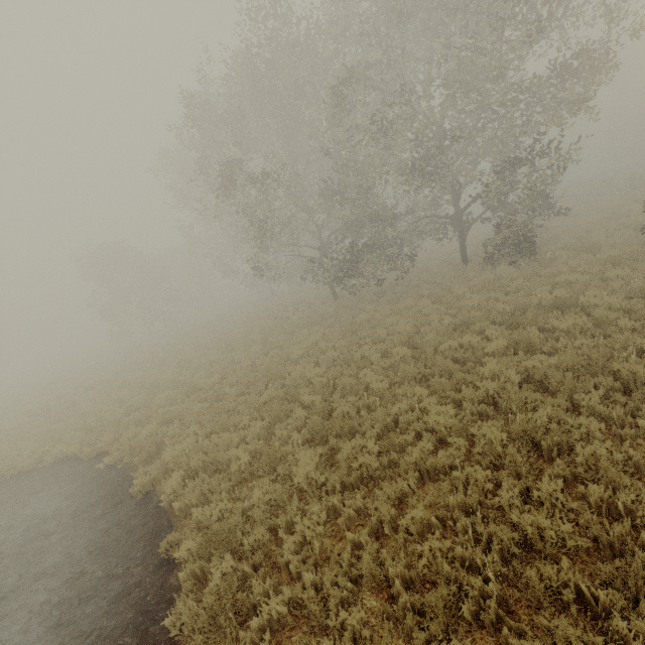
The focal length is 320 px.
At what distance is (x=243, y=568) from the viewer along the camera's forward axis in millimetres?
4840

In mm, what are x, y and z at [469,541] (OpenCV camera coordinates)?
(1970, 2944, 4332)

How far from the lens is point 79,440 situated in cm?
1256

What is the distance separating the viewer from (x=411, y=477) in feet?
18.3

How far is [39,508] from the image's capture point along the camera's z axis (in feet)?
30.5

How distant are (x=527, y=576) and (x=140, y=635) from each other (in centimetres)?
535

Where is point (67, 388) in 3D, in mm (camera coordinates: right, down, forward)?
(-19483, 5034, 24594)

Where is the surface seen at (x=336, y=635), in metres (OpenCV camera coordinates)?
(0.15, 3.45, 3.56)

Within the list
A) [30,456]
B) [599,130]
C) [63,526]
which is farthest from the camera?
[599,130]

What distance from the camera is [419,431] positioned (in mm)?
6824

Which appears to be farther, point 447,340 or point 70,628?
point 447,340

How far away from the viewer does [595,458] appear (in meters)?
4.59

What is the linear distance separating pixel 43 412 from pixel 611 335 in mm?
24057

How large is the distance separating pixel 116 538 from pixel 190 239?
33374mm

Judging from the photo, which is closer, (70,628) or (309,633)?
(309,633)

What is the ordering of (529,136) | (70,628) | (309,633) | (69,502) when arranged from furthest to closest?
(529,136), (69,502), (70,628), (309,633)

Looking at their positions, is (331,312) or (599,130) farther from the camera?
(599,130)

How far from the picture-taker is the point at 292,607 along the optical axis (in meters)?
4.32

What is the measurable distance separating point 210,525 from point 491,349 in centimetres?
771

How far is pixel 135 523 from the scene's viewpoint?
721 cm

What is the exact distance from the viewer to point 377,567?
4273 millimetres

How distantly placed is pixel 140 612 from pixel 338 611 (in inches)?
132

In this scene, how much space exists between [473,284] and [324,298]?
11.4 meters
